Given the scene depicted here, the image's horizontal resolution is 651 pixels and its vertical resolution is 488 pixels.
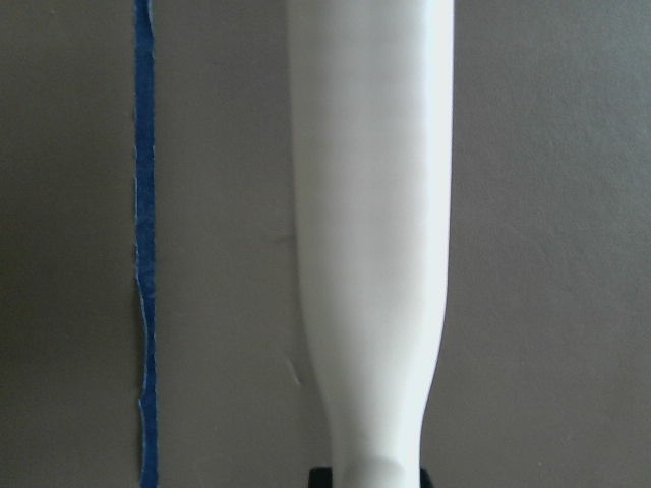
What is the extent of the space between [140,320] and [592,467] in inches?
9.51

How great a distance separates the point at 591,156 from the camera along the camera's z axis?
21.9 cm

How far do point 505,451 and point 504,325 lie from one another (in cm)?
6.6

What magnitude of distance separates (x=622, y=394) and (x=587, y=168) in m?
0.113

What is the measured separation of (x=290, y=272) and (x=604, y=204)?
0.504ft

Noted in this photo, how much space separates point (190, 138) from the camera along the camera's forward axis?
0.233m

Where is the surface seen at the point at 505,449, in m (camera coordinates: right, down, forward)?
(0.090, 0.105, 0.237)

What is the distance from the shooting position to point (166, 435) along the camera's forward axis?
0.251 metres

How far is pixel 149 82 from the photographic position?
232mm

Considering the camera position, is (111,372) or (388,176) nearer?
(388,176)

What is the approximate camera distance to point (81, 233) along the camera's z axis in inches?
9.55

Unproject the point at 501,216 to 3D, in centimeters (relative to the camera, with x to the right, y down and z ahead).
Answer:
(8.4, -1.3, 22.5)

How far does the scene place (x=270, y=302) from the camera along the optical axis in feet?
0.783

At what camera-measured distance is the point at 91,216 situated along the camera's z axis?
0.791ft

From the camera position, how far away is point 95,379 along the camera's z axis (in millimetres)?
250

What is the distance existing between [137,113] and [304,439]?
7.34 inches

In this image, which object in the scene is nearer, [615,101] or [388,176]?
[388,176]

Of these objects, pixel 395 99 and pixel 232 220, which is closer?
pixel 395 99

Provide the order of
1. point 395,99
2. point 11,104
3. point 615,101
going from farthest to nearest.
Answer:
point 11,104 > point 615,101 > point 395,99

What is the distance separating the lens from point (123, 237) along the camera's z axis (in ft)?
0.791

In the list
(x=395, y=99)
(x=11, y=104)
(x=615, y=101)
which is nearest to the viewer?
(x=395, y=99)

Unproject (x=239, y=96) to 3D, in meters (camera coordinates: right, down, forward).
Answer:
(-0.042, -0.071, 0.229)

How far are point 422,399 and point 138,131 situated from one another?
0.192 metres
